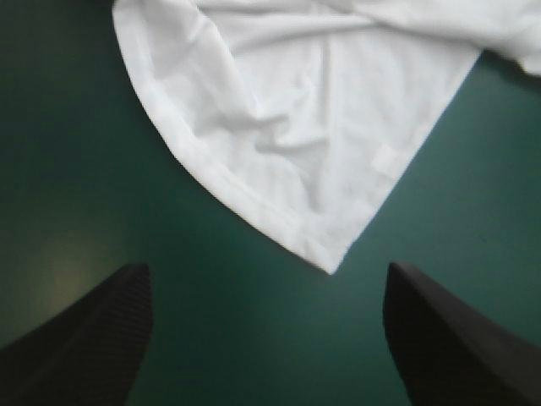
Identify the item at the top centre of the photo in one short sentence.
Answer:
It is a piece of white fabric with a hemmed edge.
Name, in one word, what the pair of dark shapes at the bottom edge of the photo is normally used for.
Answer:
Gripping
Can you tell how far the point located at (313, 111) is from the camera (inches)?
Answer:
12 inches
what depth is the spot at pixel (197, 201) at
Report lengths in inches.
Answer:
11 inches
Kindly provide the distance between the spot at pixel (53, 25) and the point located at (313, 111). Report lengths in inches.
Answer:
8 inches
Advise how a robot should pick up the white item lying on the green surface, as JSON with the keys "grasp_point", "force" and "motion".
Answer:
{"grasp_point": "the corner pointing toward the gripper", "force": "light but firm pinch", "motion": "lift slowly straight up so it can unfold"}
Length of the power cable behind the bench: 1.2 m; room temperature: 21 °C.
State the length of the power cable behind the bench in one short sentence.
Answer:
The power cable behind the bench is 1.2 m long.
